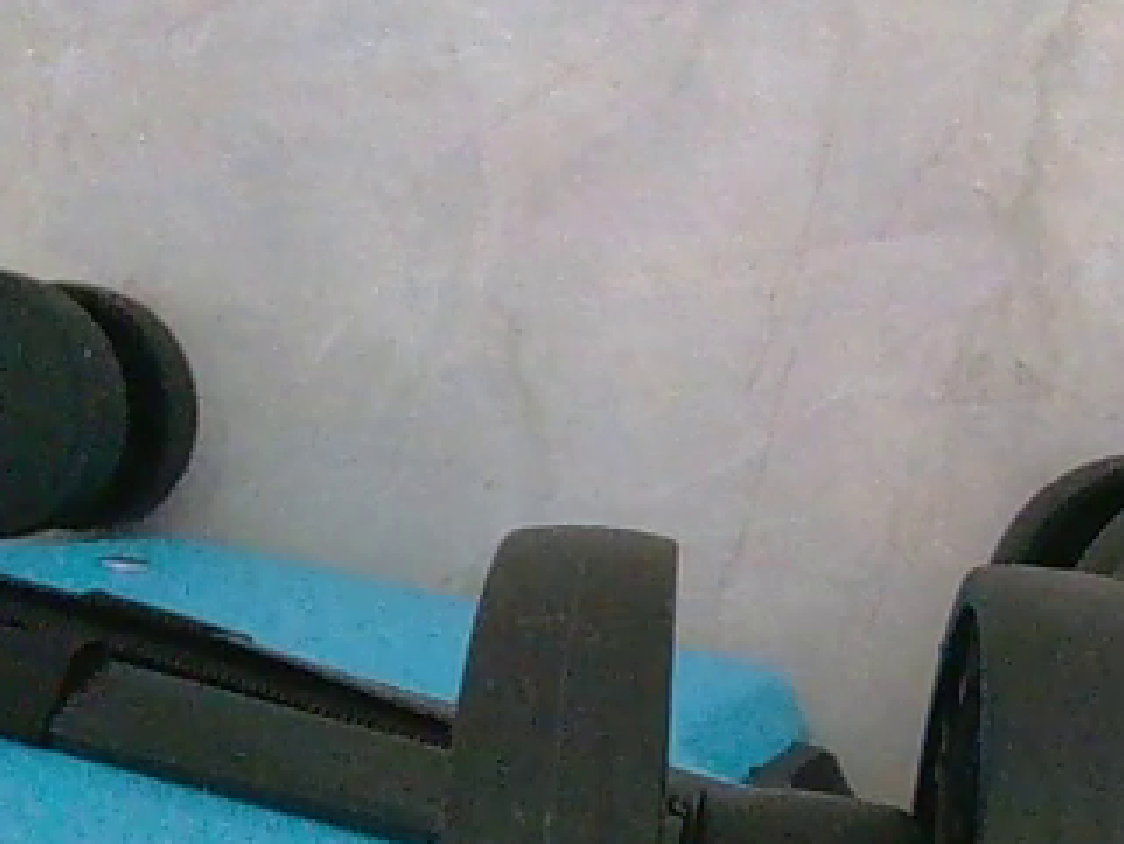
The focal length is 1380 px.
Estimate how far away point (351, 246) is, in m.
0.30
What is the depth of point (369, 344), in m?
0.31
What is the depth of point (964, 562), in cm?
27.4
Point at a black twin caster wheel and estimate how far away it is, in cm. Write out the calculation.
Location: (26, 404)
Edge pixels: (22, 278), (22, 534)
Span in the image = 534 - 278 = 256 px
Physical span ≈ 5.2 cm
Distance = focal length × physical span / span in the image = 1380 × 5.2 / 256 = 28.0 cm
